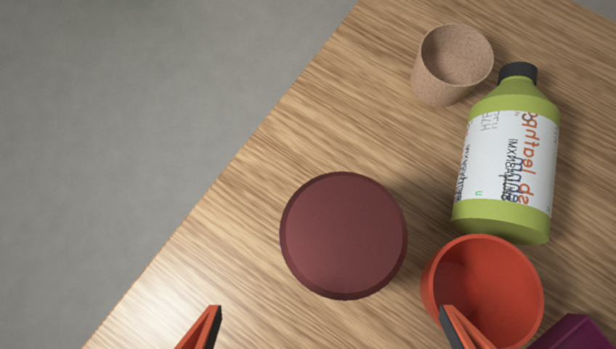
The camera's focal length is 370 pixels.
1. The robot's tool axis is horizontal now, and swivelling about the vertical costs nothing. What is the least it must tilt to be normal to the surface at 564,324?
0°
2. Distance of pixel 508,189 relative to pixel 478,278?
8.3 centimetres
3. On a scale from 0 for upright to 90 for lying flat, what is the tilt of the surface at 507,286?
11°
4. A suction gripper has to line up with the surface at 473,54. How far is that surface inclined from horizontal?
85°
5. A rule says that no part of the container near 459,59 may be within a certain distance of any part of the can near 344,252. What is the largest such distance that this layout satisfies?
12.6 centimetres
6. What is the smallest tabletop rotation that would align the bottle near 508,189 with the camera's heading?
16°
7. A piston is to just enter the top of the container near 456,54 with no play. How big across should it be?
6.1 centimetres
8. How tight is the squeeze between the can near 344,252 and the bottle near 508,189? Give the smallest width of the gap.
5.8 centimetres
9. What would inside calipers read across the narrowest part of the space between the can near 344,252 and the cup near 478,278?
2.7 centimetres
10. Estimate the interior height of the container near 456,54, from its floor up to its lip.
3.6 centimetres
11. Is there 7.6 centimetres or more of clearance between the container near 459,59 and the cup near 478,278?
yes
